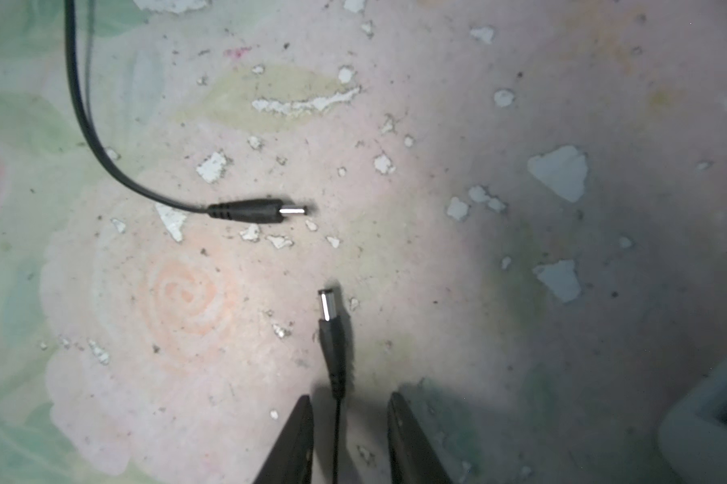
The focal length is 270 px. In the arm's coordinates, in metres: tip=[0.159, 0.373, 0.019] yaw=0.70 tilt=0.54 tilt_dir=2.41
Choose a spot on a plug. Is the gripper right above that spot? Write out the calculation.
Plug: at (262, 210)
Where the gripper would land: (343, 403)
Offset right in the picture ~ -0.027 m
Offset up in the picture ~ 0.064 m
Picture right, in the arm's axes = (cos(yaw), sin(yaw)) = (cos(0.70), sin(0.70)) = (0.765, 0.644)
Picture up, in the arm's axes = (-sin(yaw), cos(yaw)) = (-0.644, 0.765)
Move = offset right * picture right + offset up * picture up = -0.027 * (0.765, 0.644) + 0.064 * (-0.644, 0.765) = (-0.062, 0.032) m
Target = tip + move = (0.159, 0.373) + (-0.062, 0.032) = (0.097, 0.405) m
Length of the move = sqrt((-0.062)**2 + 0.032**2) = 0.070 m
Lined up (within 0.02 m)? 0.070 >= 0.02, so no
